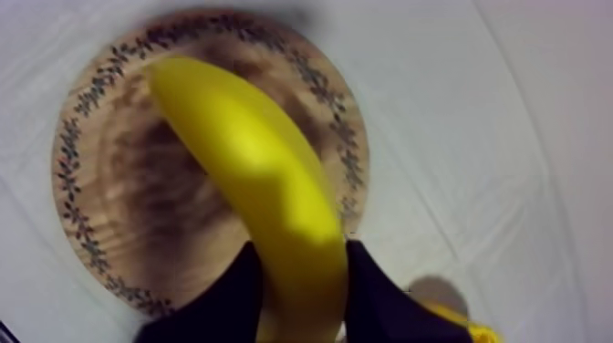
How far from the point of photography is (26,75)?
9.90 inches

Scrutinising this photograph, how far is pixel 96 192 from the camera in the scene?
28.4 centimetres

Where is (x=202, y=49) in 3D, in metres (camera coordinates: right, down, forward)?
(-0.103, -0.112, 0.297)

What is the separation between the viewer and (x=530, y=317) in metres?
0.478

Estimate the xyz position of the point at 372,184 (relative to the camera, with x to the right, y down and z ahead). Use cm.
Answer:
(5.8, 1.2, 36.3)

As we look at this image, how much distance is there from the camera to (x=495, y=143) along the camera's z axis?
40.5cm

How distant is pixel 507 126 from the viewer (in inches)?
16.08

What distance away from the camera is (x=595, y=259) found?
0.474m

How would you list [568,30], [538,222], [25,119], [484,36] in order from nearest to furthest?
1. [25,119]
2. [568,30]
3. [484,36]
4. [538,222]

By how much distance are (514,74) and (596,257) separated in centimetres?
37.1

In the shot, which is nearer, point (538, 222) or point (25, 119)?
point (25, 119)

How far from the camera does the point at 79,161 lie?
0.275 metres

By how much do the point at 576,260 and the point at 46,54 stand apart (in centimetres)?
81.7

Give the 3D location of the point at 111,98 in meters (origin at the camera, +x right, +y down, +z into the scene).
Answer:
(-0.186, -0.068, 0.278)

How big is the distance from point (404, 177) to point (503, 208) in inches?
6.61

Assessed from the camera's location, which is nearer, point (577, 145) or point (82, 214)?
point (82, 214)

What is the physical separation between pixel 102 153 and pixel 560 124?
544 mm

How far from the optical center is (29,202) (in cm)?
26.6

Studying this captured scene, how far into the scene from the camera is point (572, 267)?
49.8 cm

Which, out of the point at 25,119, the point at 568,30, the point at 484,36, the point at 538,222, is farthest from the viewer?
the point at 538,222

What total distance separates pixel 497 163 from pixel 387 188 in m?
0.164

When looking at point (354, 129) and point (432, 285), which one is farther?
point (432, 285)

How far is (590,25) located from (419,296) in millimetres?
381
